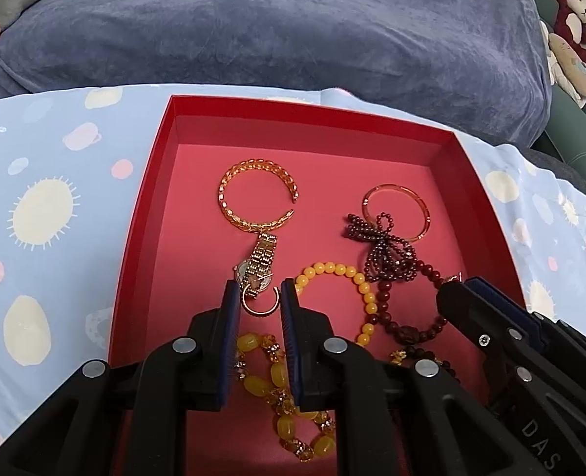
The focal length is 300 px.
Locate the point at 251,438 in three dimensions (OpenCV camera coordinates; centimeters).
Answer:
(-1.9, 11.1, 13.7)

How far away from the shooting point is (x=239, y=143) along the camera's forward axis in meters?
0.23

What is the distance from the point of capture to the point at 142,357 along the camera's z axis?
0.466ft

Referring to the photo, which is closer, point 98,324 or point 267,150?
point 98,324

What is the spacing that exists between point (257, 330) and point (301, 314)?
79mm

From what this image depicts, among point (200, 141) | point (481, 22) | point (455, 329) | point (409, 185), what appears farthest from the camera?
point (481, 22)

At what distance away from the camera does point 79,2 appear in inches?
17.54

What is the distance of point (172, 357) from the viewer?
0.240 feet

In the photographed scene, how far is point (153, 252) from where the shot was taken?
0.17 metres

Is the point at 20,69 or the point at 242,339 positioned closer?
the point at 242,339

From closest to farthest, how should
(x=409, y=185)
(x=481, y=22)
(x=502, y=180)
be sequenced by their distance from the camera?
1. (x=409, y=185)
2. (x=502, y=180)
3. (x=481, y=22)

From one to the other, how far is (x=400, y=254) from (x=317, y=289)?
0.07m

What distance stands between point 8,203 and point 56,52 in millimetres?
599

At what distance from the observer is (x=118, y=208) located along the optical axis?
0.19 m

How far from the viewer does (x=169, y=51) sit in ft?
1.74

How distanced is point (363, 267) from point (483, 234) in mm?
103

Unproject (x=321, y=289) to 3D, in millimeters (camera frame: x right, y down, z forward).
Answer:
(18, 33, 189)

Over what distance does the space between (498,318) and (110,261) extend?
8.47 inches

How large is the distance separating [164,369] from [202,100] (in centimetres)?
18.0

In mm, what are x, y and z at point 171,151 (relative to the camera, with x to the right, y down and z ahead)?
(-87, -62, 197)

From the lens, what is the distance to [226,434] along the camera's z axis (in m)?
0.14

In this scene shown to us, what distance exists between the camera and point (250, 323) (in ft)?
0.56
